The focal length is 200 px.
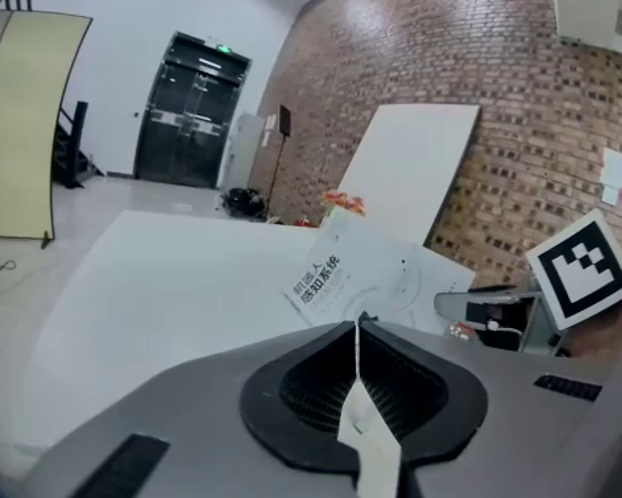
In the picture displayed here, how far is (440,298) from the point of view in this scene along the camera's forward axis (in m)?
0.196

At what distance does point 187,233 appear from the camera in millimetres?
491

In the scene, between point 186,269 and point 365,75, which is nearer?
point 186,269

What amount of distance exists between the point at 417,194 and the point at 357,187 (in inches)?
19.70

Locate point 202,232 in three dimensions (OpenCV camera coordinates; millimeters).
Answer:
(-293, -39, 523)

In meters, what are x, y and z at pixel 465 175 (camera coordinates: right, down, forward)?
(0.983, -0.461, 0.980)

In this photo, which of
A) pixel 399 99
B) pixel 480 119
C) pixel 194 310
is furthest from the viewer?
pixel 399 99

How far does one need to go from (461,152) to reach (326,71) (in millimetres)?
2401

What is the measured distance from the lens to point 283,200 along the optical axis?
9.457 ft

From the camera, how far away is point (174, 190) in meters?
3.810

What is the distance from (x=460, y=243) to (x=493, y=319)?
1.198 metres

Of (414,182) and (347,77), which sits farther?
(347,77)

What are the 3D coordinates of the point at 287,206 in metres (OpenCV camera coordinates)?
(-0.333, -0.596, 2.789)

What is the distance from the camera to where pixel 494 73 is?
0.668 m

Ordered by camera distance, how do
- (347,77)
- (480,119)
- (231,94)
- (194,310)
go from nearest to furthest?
(194,310) < (480,119) < (347,77) < (231,94)

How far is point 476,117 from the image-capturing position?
2.655 ft

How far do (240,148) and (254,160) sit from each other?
0.390 m

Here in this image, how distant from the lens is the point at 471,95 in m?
0.847

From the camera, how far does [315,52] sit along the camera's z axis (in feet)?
7.842

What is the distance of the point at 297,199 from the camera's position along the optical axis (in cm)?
259.0

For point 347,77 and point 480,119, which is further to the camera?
point 347,77

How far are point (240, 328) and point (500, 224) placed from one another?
1335mm

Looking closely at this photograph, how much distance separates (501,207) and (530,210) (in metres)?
0.174
